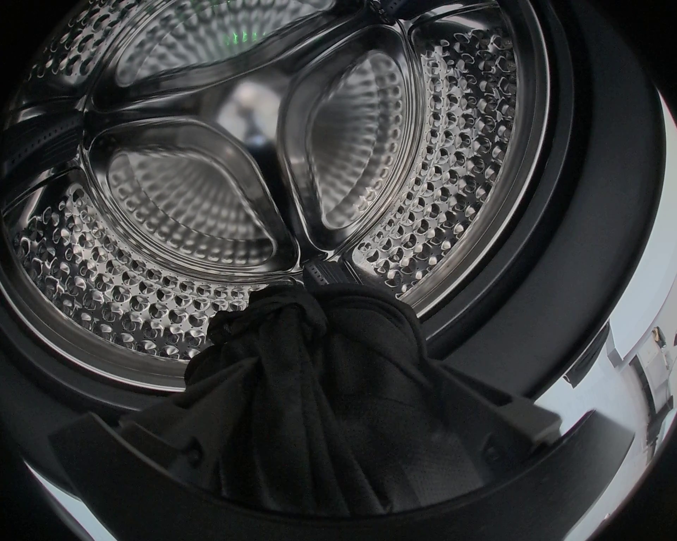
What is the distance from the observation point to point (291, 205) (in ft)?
0.808

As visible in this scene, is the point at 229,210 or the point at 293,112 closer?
the point at 293,112

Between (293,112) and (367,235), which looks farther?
(367,235)

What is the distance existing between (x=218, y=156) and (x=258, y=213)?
0.096m

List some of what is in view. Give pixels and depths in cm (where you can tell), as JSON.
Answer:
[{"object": "perforated steel drum", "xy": [177, 204], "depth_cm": 19.9}, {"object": "black garment", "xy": [317, 395]}]

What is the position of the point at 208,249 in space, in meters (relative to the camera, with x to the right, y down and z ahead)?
(-0.207, -0.032, 0.254)

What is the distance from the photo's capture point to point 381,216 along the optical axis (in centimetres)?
29.1

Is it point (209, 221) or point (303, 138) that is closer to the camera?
point (303, 138)

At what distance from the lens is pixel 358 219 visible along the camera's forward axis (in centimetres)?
30.8

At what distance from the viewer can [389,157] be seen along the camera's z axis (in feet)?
0.816

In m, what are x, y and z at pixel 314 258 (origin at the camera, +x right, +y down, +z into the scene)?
(-0.042, -0.020, 0.320)

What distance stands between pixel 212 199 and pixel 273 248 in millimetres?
122

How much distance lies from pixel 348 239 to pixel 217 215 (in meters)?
0.219

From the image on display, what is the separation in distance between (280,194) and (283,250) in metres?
0.101

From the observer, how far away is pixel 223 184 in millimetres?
203

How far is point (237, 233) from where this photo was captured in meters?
0.261

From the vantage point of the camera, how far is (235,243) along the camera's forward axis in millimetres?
269

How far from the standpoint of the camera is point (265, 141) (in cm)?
17.6
